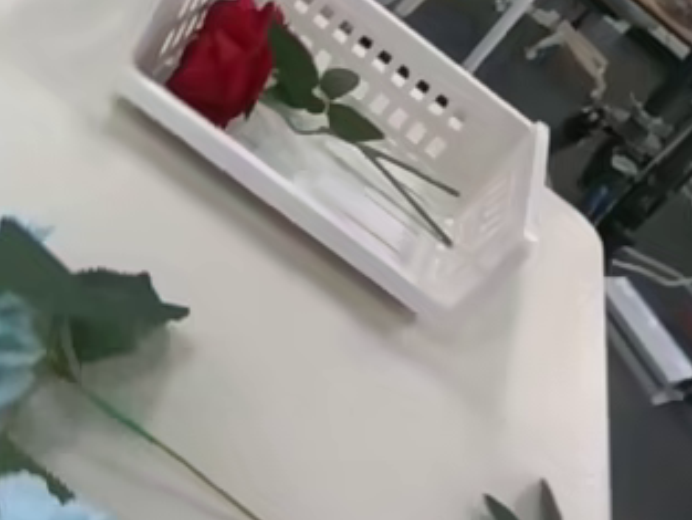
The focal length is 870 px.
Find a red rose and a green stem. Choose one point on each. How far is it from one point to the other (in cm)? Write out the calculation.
Red rose: pixel (233, 58), depth ≈ 71.3 cm
Green stem: pixel (67, 339), depth ≈ 46.5 cm
Gap across the image ≈ 17.9 cm
Depth gap = 71.3 − 46.5 = 24.8 cm
Distance = √(gap across the image² + depth gap²) = √(17.9² + 24.8²) = 30.6 cm
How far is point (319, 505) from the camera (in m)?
0.53
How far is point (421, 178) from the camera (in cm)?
89.6
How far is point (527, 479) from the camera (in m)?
0.67
